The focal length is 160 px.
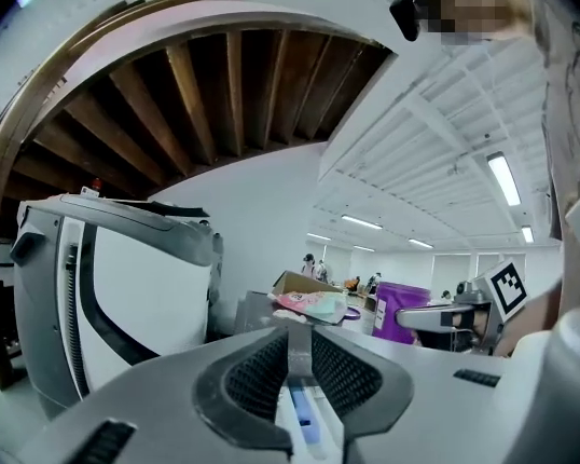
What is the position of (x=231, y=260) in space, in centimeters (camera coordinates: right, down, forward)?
(-54.8, 26.1, 145.2)

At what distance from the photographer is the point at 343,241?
18.962 feet

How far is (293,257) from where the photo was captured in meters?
1.641

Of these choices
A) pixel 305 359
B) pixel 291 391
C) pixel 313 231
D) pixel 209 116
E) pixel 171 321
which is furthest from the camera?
pixel 313 231

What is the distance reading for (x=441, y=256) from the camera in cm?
438.0

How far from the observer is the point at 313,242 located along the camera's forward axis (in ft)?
19.640

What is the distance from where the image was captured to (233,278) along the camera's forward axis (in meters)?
1.440

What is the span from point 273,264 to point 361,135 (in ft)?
5.234

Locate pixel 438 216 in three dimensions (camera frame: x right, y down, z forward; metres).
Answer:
(3.314, -0.416, 2.884)

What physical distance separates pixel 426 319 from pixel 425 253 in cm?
668.2

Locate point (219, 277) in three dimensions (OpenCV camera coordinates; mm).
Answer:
(-579, 368, 1240)

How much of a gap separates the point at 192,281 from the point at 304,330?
1.069 ft

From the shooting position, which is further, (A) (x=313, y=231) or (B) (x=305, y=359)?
(A) (x=313, y=231)

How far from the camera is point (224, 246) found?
145.3cm

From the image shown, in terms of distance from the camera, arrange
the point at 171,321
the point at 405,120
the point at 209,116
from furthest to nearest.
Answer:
the point at 405,120
the point at 209,116
the point at 171,321

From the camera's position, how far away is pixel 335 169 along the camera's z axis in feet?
8.340

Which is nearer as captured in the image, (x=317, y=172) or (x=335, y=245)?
(x=317, y=172)

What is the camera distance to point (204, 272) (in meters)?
0.459

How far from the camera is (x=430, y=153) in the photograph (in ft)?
5.037

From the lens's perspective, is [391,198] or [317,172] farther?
[391,198]

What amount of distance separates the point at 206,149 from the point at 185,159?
0.248 meters

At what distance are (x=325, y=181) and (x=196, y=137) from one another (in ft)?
7.566

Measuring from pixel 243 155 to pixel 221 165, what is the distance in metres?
0.239
